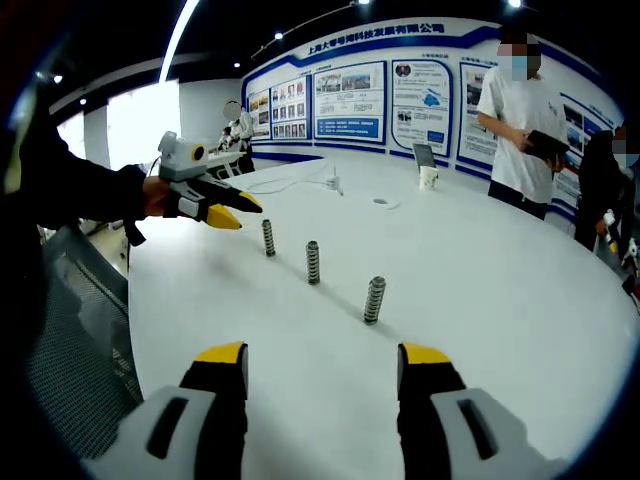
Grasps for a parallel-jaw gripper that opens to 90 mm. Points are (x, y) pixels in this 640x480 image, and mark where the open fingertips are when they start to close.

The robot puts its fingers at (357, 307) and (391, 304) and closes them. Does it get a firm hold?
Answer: Yes

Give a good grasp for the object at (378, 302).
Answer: [[355, 305], [391, 303]]

